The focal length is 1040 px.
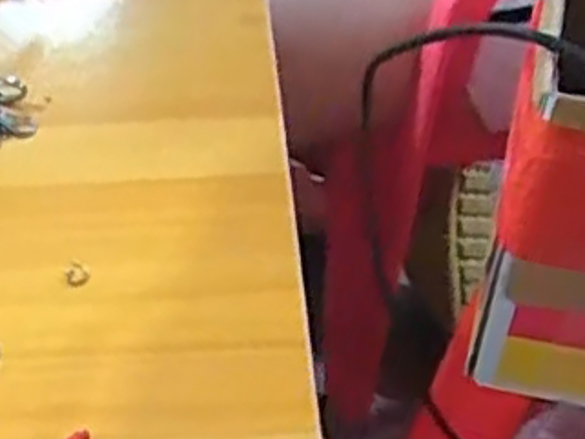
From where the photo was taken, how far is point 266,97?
23.41 inches

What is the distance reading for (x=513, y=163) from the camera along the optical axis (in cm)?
40.9

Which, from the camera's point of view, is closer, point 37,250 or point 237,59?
point 37,250

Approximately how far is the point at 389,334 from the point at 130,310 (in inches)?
24.47

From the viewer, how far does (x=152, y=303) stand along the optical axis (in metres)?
0.484

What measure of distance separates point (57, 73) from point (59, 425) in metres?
0.237

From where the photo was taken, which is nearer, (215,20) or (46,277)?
(46,277)

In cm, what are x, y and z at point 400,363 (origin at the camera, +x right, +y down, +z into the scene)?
(11.1, 15.1, 109.9)

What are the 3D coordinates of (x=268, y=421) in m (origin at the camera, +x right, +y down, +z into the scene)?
(-0.010, 0.086, 0.438)

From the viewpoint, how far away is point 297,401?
0.446 meters

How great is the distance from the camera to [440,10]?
2.570 feet

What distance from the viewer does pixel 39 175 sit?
0.540 meters

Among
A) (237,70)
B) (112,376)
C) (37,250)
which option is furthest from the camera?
(237,70)

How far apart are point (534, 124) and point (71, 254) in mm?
229

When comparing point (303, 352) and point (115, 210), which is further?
point (115, 210)

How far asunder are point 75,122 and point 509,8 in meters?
0.340

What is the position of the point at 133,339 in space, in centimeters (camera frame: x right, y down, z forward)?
(-7.3, 5.5, 47.0)

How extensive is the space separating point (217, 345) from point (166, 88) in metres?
0.184

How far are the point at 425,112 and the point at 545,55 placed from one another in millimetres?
444

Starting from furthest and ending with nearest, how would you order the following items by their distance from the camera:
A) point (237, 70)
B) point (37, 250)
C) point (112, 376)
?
point (237, 70) → point (37, 250) → point (112, 376)

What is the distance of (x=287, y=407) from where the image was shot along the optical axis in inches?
17.50

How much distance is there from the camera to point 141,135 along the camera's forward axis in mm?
559

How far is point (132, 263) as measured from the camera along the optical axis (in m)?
0.496
